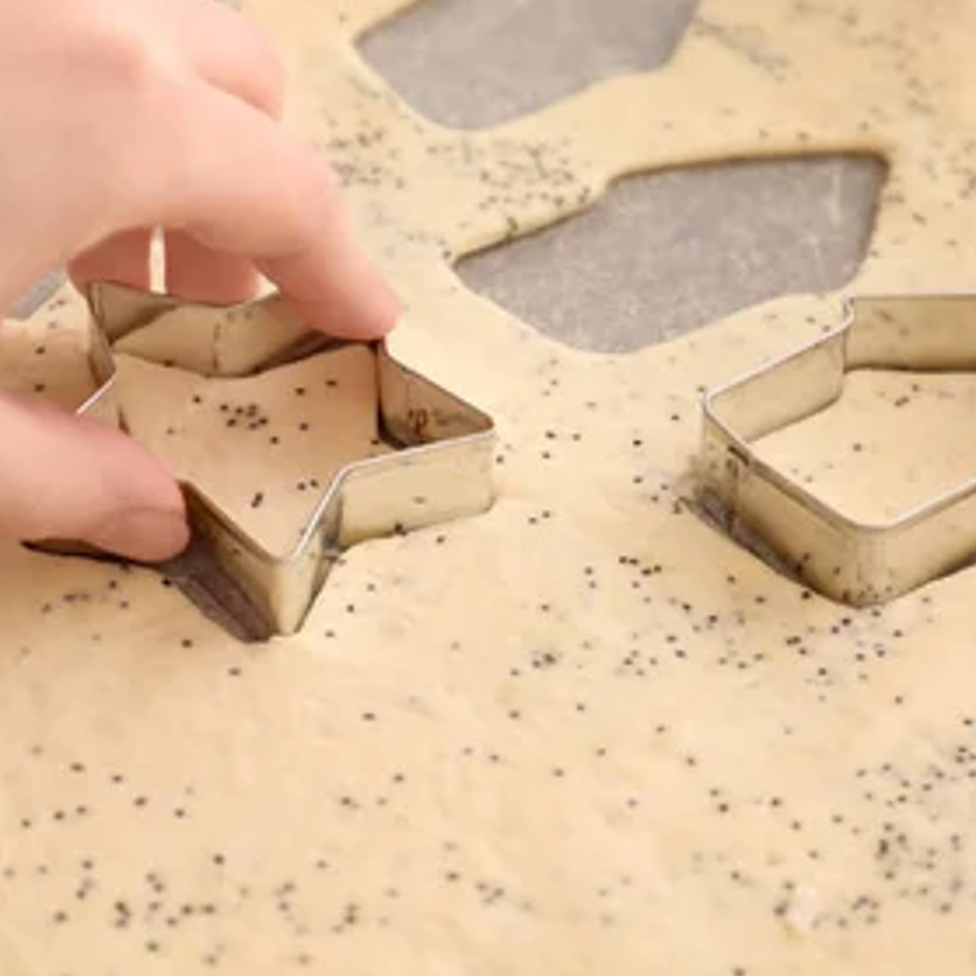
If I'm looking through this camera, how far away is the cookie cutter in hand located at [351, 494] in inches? Approximately 20.8 in.
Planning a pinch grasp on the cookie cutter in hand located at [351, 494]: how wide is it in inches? Approximately 2.3 in.
